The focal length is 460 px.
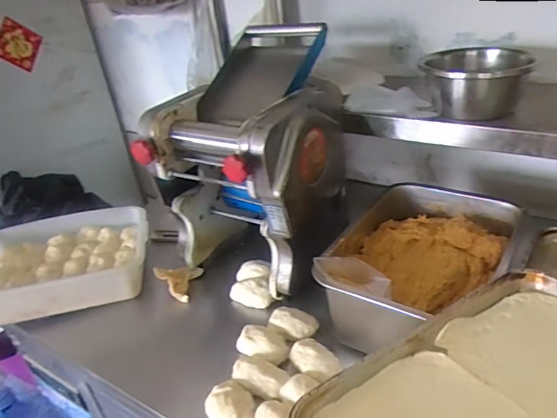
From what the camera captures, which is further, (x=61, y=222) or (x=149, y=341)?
(x=61, y=222)

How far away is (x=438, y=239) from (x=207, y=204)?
47.2 centimetres

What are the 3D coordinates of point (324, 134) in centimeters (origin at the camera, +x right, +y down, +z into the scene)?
(8.2, -13.2, 81.4)

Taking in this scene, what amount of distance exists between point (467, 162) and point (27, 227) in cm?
103.8

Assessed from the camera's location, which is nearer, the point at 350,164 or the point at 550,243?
the point at 550,243

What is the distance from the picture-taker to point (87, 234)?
108.0cm

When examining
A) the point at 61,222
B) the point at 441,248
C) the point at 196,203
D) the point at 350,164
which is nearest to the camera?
the point at 441,248

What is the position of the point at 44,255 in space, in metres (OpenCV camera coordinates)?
(-0.521, 0.104, 1.038)

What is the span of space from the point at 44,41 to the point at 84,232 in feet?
2.930

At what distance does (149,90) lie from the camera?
5.767ft

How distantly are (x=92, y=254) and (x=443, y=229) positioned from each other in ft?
2.434

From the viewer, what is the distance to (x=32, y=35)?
5.126 feet

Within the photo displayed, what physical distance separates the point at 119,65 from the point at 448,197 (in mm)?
1392

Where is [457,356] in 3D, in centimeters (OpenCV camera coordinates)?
(19.5, 16.1, 49.6)

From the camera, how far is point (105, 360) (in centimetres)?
98.1

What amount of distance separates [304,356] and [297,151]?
32.6 centimetres

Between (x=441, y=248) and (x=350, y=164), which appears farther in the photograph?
(x=350, y=164)

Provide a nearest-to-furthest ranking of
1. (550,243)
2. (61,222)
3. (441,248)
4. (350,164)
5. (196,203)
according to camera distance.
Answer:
1. (550,243)
2. (441,248)
3. (196,203)
4. (61,222)
5. (350,164)

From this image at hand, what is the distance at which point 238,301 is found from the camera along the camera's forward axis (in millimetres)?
912

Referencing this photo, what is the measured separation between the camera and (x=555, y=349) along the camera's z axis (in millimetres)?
495

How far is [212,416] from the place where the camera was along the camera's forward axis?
0.666 m

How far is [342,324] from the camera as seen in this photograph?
29.44 inches

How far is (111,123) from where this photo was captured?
1866 mm
